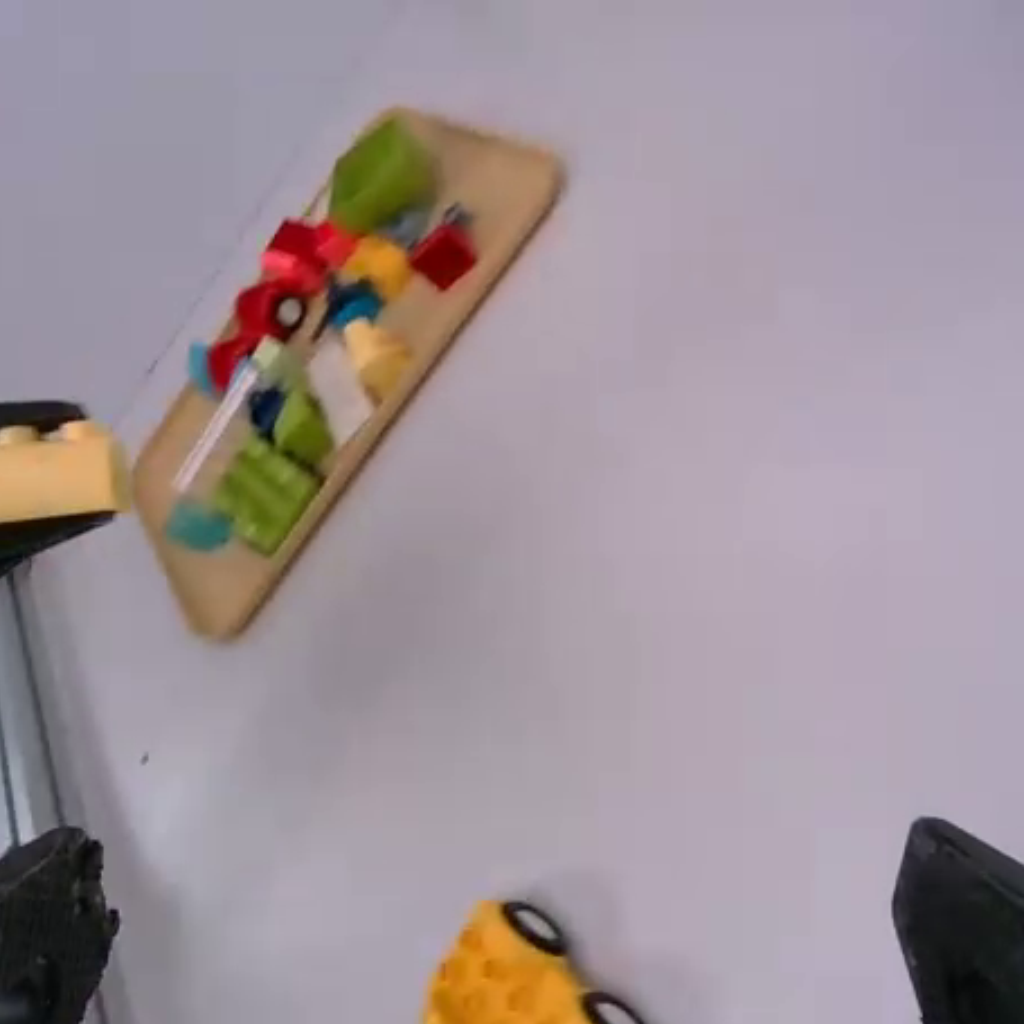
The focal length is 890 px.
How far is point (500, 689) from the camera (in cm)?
41.2
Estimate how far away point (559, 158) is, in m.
0.543
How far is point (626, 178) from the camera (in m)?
0.495
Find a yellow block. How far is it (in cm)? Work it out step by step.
Pixel: (28, 478)
Edge pixels: (41, 440), (49, 517)
Apparent size = √((49 − 41)² + (517 − 440)²) = 77 px
Actual size ≈ 1.9 cm
Distance from the camera = focal length × actual size ÷ apparent size = 890 × 1.9 ÷ 77 = 22.0 cm
